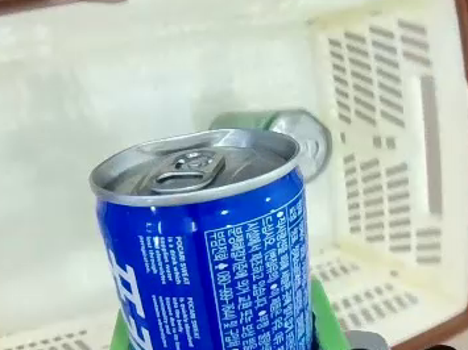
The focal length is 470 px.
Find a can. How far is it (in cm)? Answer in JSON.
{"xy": [202, 211], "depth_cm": 9.4}
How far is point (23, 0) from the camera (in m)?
0.189
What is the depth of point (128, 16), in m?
0.278
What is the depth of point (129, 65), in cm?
39.5
